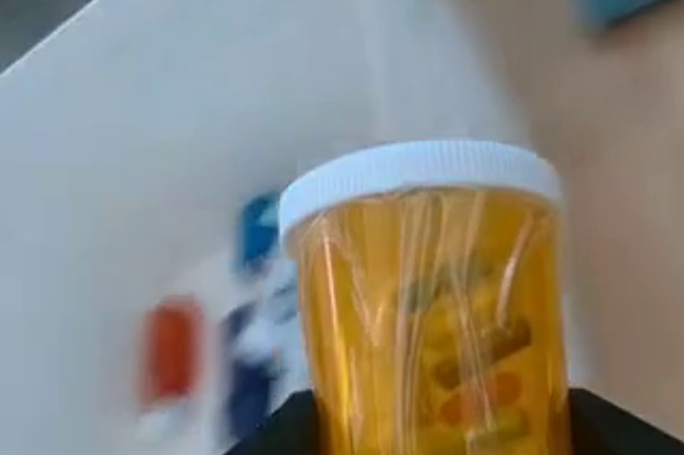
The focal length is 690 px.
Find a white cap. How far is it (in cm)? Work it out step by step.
Pixel: (454, 161)
Opposite edges: (281, 199), (548, 164)
Apparent span = √((548 − 281)² + (199 − 164)²) = 269 px
Physical span ≈ 3.8 cm
Distance = focal length × physical span / apparent span = 690 × 3.8 / 269 = 9.7 cm
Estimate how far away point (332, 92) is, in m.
0.433
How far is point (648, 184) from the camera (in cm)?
39.7
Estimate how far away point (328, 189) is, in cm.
9.4
